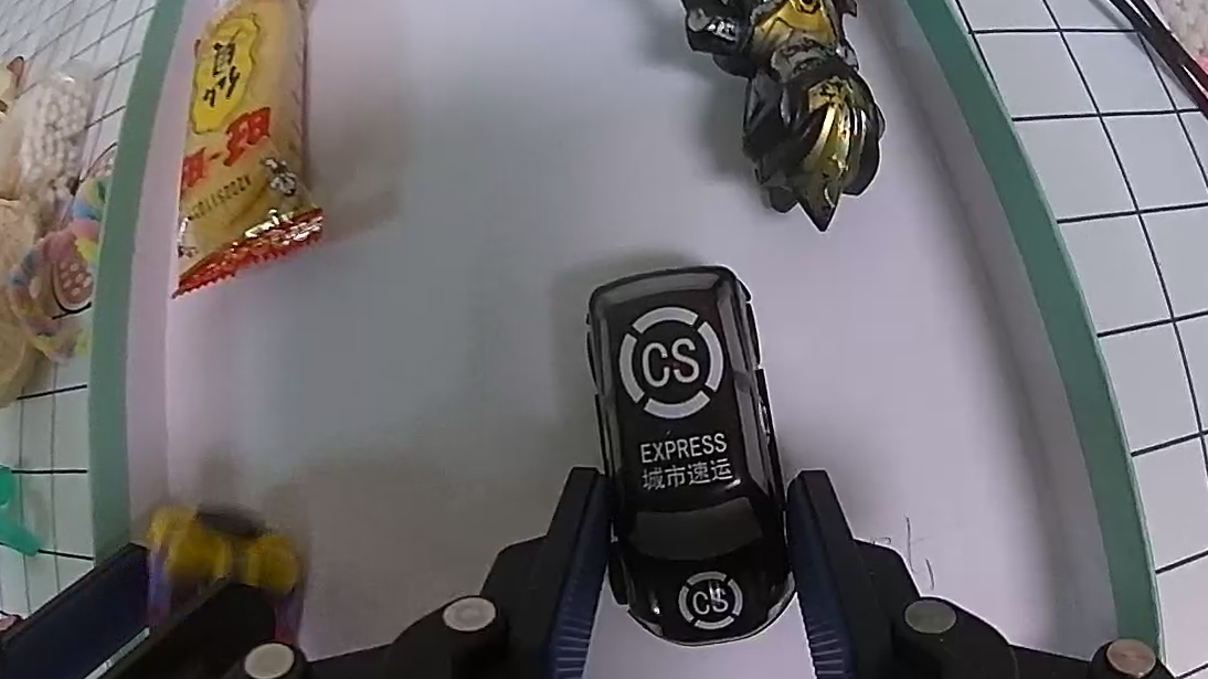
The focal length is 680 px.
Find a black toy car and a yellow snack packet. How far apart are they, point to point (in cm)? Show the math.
Black toy car: pixel (700, 560), depth ≈ 11.0 cm
Yellow snack packet: pixel (246, 205), depth ≈ 14.4 cm
Offset across the image ≈ 13.4 cm
Depth offset = 14.4 - 11.0 = 3.4 cm
Total distance = sqrt(offset across the image^2 + depth offset^2) = sqrt(13.4^2 + 3.4^2) = 13.8 cm
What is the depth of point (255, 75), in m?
0.148
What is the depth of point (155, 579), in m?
0.099
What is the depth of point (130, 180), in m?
0.153
